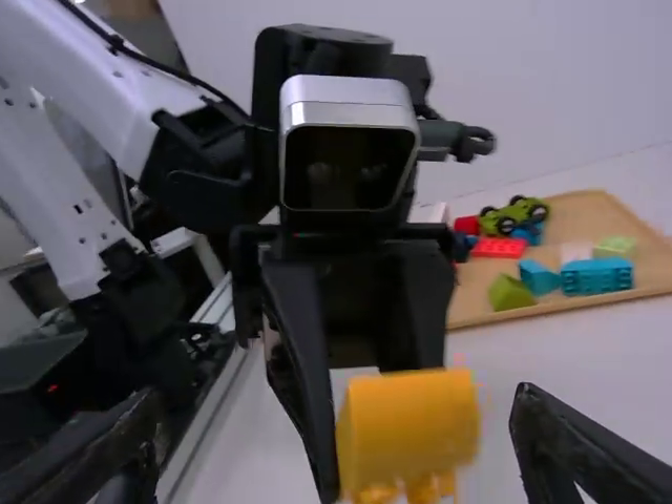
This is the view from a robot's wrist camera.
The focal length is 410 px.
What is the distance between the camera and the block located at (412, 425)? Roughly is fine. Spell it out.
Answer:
nine centimetres
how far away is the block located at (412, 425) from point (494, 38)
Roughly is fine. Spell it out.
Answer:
seventy-three centimetres
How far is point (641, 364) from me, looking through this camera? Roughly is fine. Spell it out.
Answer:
thirty-four centimetres
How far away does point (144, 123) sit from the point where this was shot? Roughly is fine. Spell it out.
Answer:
twenty-four centimetres
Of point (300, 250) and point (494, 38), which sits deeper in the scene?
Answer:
point (494, 38)
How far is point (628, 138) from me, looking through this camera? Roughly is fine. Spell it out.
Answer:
seventy centimetres
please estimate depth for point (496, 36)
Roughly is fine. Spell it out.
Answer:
sixty-six centimetres
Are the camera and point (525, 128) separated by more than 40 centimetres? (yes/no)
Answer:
yes
